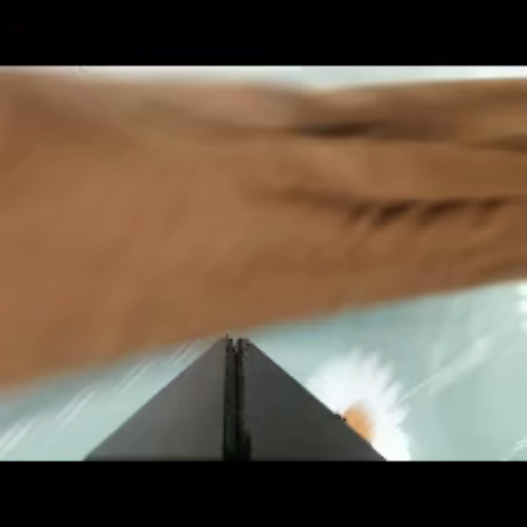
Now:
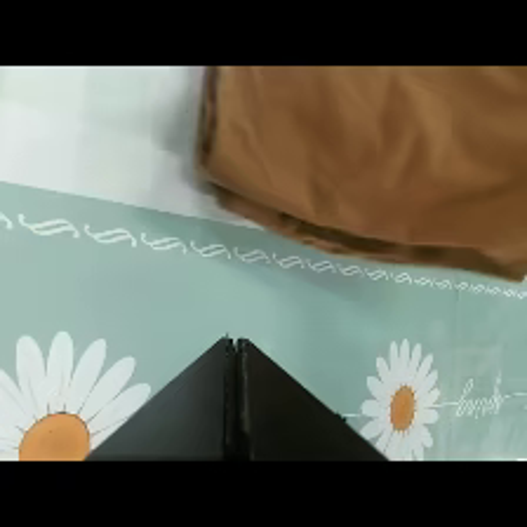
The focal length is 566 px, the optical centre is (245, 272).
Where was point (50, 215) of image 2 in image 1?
out of view
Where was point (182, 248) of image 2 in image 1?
out of view
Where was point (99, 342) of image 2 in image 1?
out of view
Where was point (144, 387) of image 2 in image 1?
out of view
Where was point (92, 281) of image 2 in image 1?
out of view
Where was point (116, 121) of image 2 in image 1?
out of view
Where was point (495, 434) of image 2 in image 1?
[491, 381]
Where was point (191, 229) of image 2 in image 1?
out of view
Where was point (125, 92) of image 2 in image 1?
out of view
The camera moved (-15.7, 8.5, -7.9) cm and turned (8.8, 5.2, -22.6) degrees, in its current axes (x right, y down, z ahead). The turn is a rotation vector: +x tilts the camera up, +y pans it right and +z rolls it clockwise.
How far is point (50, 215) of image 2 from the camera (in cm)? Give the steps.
In image 1: out of view, so can't triangulate
Estimated depth ≈ 28.9 cm
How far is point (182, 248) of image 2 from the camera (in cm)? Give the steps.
In image 1: out of view, so can't triangulate
Estimated depth ≈ 34.1 cm
